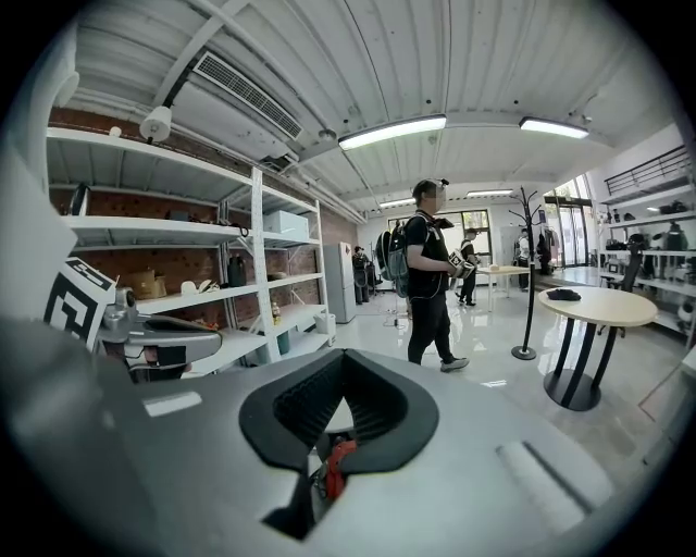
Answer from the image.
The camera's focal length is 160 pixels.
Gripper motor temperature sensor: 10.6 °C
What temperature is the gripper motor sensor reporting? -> 10.6 °C
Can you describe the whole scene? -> A wide room with a shiny pale floor and a white ceiling with long lights is seen through a fisheye lens, with part of the gripper in the foreground. White shelves holding assorted items stand against a brick wall on the left, and a round table and a black coat stand are on the right. A person in dark clothes with a backpack is in the middle, and other people are further back.
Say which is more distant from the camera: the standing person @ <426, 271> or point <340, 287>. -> Point <340, 287> lies farther out.
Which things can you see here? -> I can see white shelves, a round table, a black coat stand, ceiling lights, a tall pale cabinet or fridge, a backpack and several people.
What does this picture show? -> It shows a fisheye view from a gripper of a bright room with white shelves, a round table and people wearing dark clothes.
